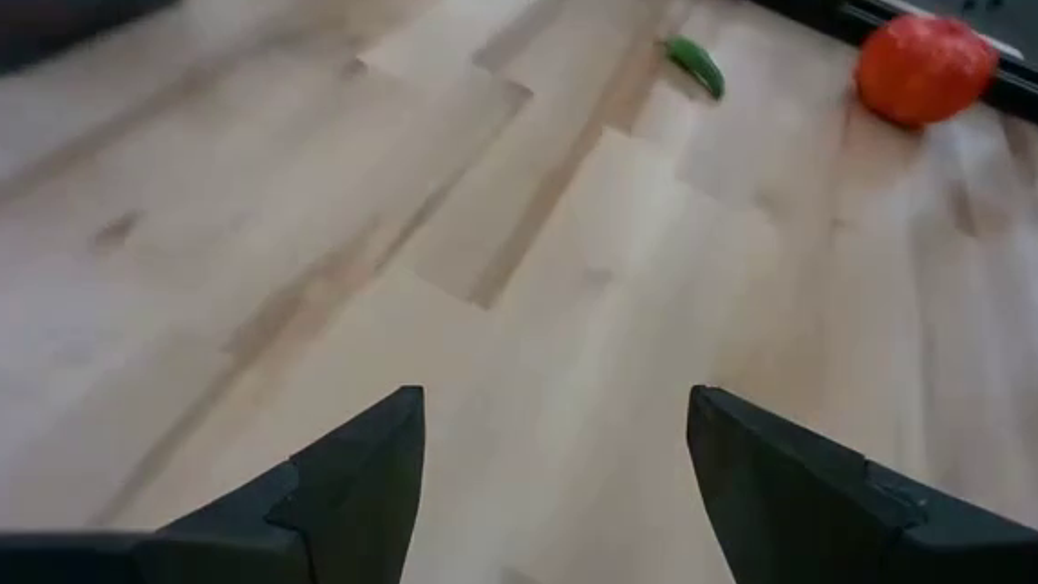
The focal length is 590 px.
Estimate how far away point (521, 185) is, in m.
0.272
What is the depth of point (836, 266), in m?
0.290
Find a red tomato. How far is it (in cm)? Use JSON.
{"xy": [928, 64], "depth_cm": 37.5}
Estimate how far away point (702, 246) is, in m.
0.274
